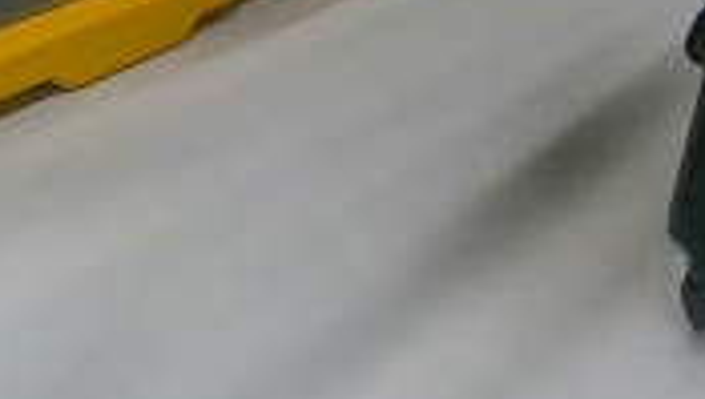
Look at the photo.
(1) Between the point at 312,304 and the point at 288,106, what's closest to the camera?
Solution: point at 312,304
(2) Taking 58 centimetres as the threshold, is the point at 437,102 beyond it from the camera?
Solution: no
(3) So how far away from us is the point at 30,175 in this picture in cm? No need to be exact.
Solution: 25
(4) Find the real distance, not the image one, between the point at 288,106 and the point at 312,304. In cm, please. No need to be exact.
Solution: 9
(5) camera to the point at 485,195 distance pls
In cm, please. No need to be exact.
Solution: 26
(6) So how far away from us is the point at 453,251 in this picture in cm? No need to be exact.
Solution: 24
